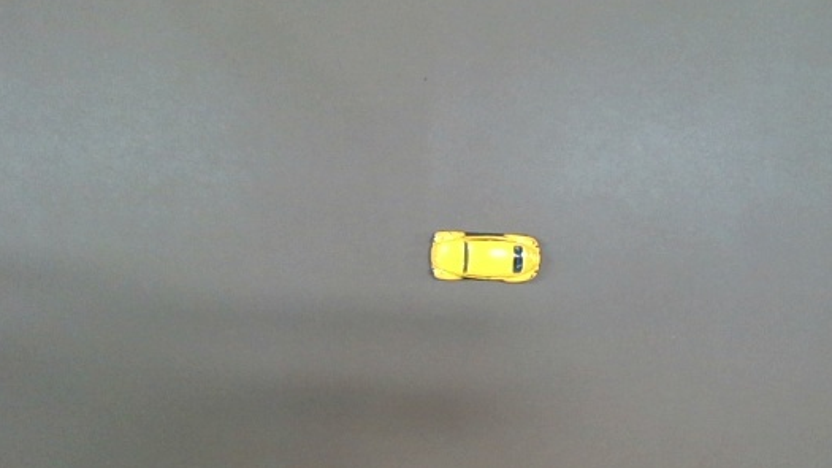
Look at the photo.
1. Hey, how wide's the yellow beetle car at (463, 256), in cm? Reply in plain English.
The width of the yellow beetle car at (463, 256) is 4.4 cm.
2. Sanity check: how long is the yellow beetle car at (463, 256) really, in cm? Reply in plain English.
The estimated length of the yellow beetle car at (463, 256) is 10.4 cm.
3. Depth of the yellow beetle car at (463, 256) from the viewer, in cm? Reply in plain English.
The distance between the lens and the yellow beetle car at (463, 256) is 58.5 cm.
